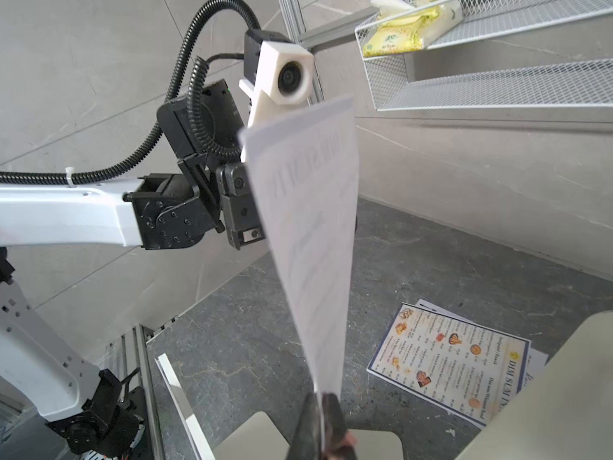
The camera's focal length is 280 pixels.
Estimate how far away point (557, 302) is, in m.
0.45
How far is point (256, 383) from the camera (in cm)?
51.6
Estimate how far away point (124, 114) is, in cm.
61.0
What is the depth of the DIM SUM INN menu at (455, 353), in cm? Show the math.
Real span ≈ 14.2 cm
Edges: (432, 402), (470, 323)
Span in the image = sqrt((470 - 432)^2 + (402 - 323)^2) = 88 px
Distance = focal length * real span / span in the image = 280 * 14.2 / 88 = 45.2 cm
